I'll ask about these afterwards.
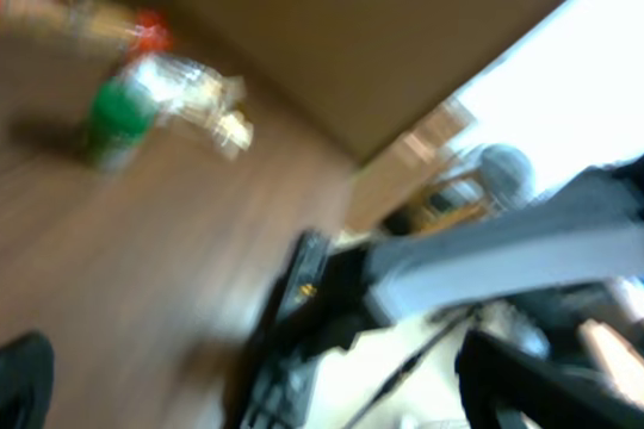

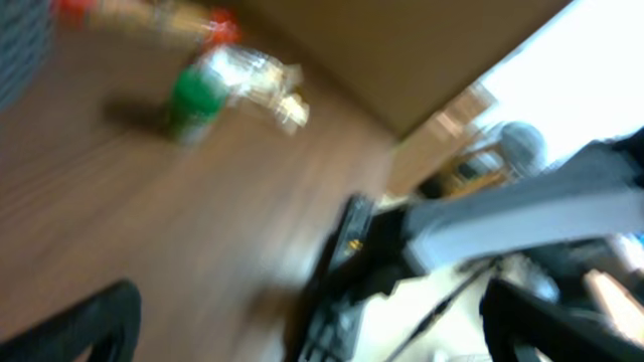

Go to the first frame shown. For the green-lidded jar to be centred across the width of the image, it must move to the right.
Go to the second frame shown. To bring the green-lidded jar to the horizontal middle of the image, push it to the right.
